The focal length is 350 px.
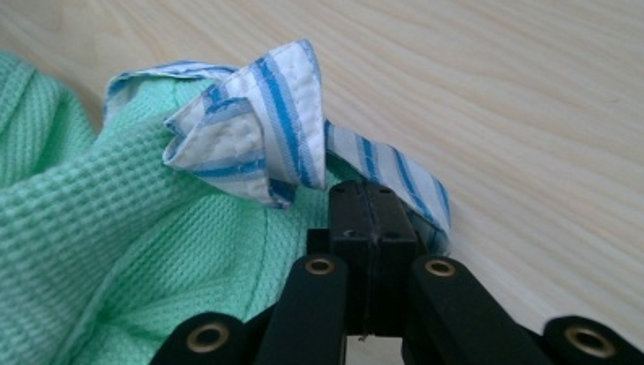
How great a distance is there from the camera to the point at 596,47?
0.17m

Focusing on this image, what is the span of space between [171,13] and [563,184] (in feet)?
0.71

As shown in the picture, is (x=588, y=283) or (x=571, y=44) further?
(x=571, y=44)

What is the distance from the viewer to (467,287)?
2.47 inches

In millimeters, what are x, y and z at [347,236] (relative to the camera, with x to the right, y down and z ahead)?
(6, 11, 75)

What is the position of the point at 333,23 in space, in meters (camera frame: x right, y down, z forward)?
(0.006, -0.086, 0.190)

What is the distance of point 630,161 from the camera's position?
143mm

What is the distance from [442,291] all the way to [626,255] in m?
0.11

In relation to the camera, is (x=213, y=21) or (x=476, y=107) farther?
(x=213, y=21)

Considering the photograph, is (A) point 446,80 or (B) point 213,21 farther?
(B) point 213,21

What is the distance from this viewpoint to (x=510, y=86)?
165mm

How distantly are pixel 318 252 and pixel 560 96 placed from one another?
0.15 m

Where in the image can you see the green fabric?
[103,232]

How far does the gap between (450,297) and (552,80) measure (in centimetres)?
15.3

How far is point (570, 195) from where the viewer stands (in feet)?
0.45

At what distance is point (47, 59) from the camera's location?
18.7cm

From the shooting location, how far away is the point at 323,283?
64mm

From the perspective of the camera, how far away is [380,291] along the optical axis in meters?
0.07

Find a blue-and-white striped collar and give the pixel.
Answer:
(281, 127)
